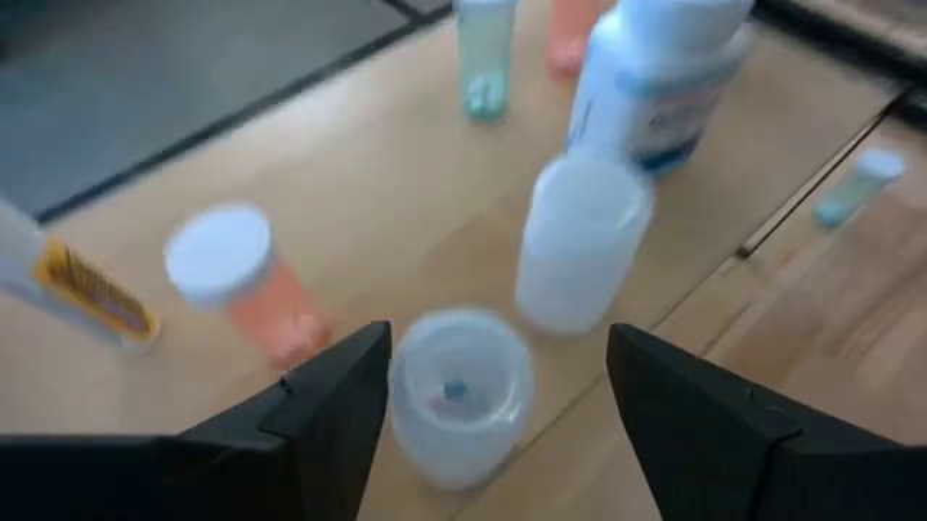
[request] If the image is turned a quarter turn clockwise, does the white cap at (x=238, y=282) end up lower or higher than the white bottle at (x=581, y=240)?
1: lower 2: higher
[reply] 2
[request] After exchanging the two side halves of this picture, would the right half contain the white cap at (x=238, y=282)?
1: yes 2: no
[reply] 1
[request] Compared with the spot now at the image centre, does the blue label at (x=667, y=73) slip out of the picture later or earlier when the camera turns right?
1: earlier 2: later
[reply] 2
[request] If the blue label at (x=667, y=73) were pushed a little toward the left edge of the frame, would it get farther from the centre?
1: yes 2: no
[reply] 2
